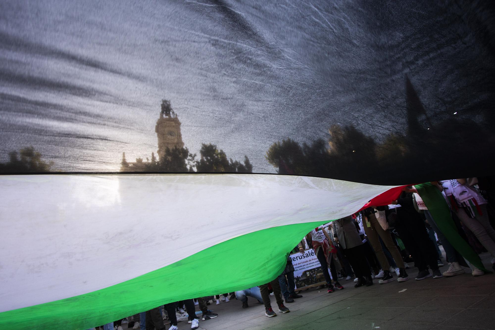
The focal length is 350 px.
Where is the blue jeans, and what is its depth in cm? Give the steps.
Pixel: (442, 239)
Endpoints: (425, 209), (456, 261)
Size in the image = √((456 - 425)² + (261 - 209)²) = 61 px
Physical size ≈ 85.0 cm
Depth = focal length · physical size / size in the image = 350 · 85.0 / 61 = 487.7 cm
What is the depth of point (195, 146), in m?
2.17
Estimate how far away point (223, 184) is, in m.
2.38
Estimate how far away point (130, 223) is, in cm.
230.4
